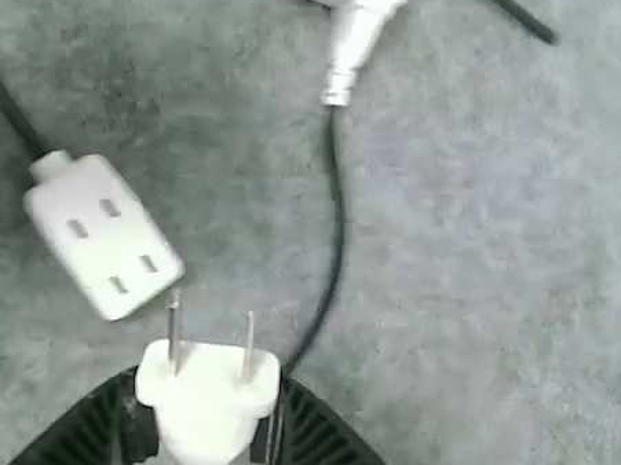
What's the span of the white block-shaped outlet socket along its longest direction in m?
0.058 metres
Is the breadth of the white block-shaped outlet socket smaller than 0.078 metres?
yes
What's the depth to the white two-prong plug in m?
0.123 metres
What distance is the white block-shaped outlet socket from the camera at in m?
0.199 metres
